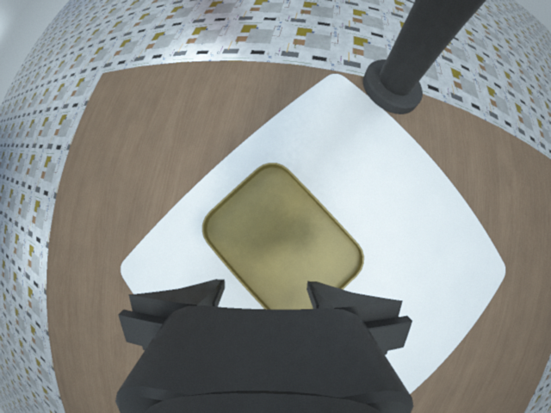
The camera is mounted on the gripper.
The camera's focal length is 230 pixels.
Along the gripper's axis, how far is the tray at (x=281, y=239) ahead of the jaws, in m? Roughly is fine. 0.12 m.
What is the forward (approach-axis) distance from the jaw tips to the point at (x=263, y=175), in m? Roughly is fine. 0.14 m.
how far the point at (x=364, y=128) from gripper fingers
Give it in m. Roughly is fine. 0.24 m.
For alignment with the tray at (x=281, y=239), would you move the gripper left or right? Right.
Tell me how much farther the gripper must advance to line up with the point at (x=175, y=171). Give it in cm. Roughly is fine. 16 cm.
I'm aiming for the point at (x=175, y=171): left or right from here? Left.
